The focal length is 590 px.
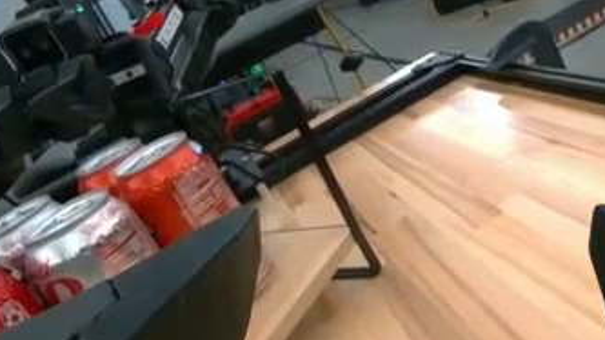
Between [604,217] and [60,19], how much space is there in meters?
0.549

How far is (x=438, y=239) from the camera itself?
0.461 metres

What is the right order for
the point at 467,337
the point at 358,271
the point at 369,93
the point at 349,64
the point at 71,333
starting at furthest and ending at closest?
the point at 349,64, the point at 369,93, the point at 358,271, the point at 467,337, the point at 71,333

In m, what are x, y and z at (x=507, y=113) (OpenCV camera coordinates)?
(0.218, -0.059, 0.602)

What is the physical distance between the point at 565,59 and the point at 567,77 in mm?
2596

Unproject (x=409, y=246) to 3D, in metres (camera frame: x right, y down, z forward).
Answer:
(0.087, 0.061, 0.474)

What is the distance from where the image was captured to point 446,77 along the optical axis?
0.781 meters

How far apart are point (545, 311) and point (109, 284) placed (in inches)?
12.37

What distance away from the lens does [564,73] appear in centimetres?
58.5

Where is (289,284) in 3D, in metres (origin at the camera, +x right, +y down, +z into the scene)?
(-0.007, 0.079, 0.421)

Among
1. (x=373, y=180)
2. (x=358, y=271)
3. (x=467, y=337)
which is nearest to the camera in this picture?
(x=467, y=337)

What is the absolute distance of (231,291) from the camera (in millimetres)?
94

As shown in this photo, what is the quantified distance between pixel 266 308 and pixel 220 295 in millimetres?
330

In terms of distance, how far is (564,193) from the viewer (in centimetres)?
42.8

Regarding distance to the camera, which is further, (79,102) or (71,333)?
(79,102)

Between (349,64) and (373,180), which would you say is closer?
(373,180)

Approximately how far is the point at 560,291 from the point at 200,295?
31.6cm

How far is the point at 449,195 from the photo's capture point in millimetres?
513

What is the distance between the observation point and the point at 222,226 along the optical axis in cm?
9.9

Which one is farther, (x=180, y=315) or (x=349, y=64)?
(x=349, y=64)

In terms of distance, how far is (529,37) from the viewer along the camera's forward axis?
0.684 meters

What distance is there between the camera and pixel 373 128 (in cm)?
76.8
